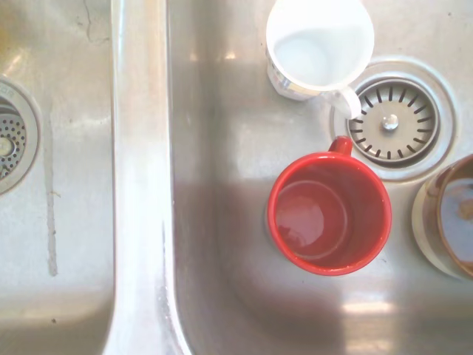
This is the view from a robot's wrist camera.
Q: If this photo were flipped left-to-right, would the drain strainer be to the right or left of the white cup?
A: left
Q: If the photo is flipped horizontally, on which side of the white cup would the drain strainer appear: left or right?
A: left
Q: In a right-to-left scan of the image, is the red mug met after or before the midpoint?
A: before
